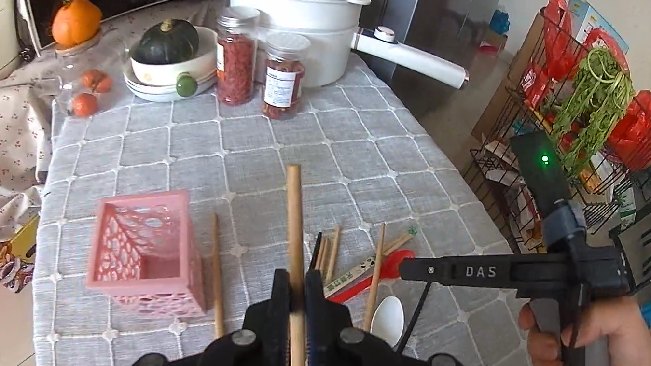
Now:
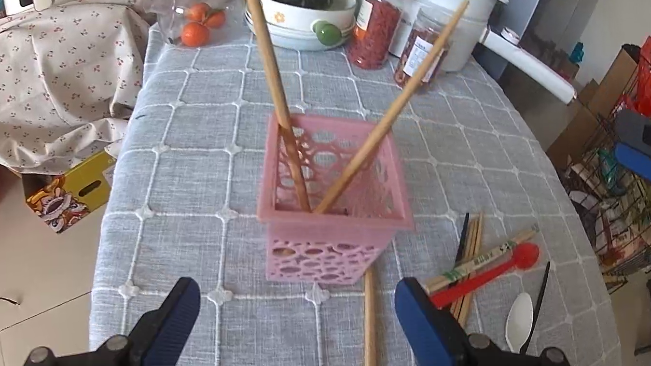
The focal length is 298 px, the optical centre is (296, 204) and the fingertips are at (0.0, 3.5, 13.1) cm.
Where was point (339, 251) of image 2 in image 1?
[163, 298]
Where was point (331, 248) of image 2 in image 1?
[155, 297]
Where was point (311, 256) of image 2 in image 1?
[148, 302]
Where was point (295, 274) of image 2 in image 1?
[154, 314]
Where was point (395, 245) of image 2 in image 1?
[243, 277]
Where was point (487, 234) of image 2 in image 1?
[347, 251]
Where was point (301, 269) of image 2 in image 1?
[154, 310]
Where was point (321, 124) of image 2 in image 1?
[136, 202]
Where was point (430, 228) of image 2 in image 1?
[280, 255]
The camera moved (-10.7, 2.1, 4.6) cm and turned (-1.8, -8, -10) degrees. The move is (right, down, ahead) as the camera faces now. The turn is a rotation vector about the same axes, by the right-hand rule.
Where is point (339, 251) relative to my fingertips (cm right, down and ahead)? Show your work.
In image 1: (163, 298)
Lens distortion: too large to triangulate
Depth ≈ 16.9 cm
Right of the camera = (x - centre x) · depth / focal length = (339 - 296) · 16.9 / 298 = 2.4 cm
Down from the camera = (y - centre y) · depth / focal length = (251 - 204) · 16.9 / 298 = 2.7 cm
Offset = (right, down, depth) - fingertips = (2.4, 2.7, 16.9) - (0.0, 3.5, 13.1) = (2.4, -0.8, 3.8) cm
Would closing now pinch that exact spot? no
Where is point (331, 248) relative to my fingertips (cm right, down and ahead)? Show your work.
In image 1: (155, 297)
Lens distortion: too large to triangulate
Depth ≈ 17.0 cm
Right of the camera = (x - centre x) · depth / focal length = (331 - 296) · 17.0 / 298 = 2.0 cm
Down from the camera = (y - centre y) · depth / focal length = (248 - 204) · 17.0 / 298 = 2.5 cm
Offset = (right, down, depth) - fingertips = (2.0, 2.5, 17.0) - (0.0, 3.5, 13.1) = (2.0, -1.0, 3.9) cm
Would closing now pinch that exact spot? no
